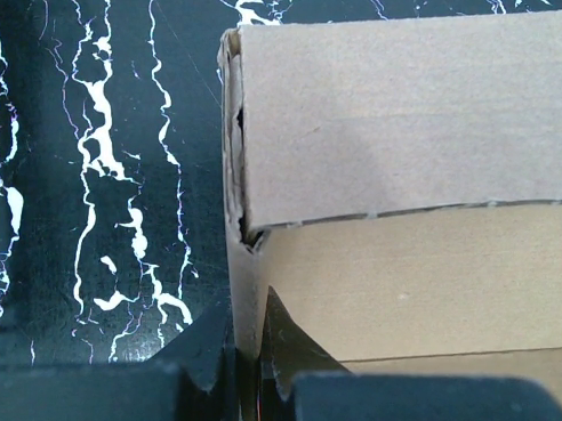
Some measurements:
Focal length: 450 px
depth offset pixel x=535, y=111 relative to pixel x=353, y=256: -0.092 metres
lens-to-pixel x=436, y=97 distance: 0.086 metres
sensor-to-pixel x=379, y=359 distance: 0.225 metres
